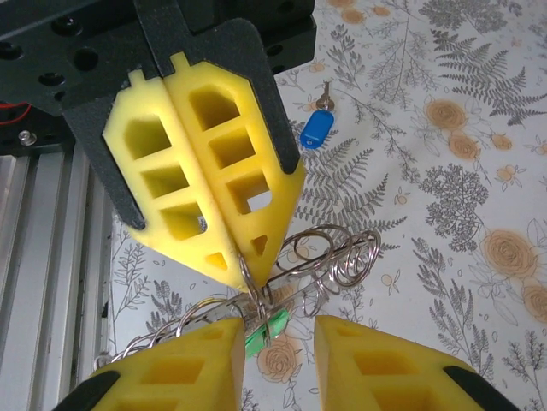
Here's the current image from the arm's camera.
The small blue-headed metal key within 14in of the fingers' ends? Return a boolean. True
